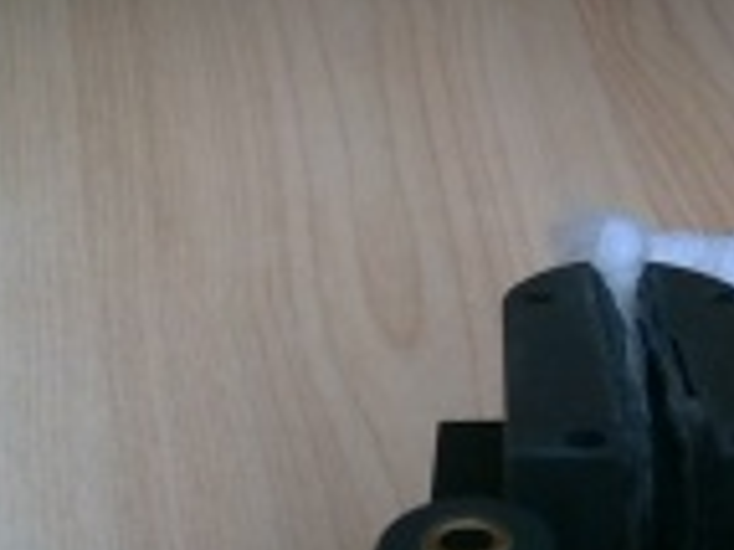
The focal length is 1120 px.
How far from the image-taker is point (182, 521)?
15.2 cm

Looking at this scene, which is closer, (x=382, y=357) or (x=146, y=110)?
(x=382, y=357)

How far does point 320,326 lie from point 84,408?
1.37 inches

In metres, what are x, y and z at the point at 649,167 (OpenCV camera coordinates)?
(0.050, -0.019, 0.191)

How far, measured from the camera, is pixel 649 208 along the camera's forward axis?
0.613ft

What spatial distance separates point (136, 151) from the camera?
7.30 inches

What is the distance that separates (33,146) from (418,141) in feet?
0.200

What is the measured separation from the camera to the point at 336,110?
193 millimetres

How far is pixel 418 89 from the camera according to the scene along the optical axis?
197 mm

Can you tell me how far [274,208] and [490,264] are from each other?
0.116ft

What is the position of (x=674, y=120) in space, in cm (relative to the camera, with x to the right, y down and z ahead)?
(5.6, -2.8, 19.8)

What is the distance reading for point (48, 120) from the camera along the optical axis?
0.188m

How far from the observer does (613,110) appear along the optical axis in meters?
0.198

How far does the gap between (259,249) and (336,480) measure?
4.0 cm

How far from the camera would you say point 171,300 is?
170 mm

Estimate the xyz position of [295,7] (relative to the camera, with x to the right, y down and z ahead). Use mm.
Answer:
(-12, -48, 206)

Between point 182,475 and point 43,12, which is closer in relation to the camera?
point 182,475

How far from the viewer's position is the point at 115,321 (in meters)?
0.168

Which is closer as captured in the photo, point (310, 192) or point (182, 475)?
point (182, 475)
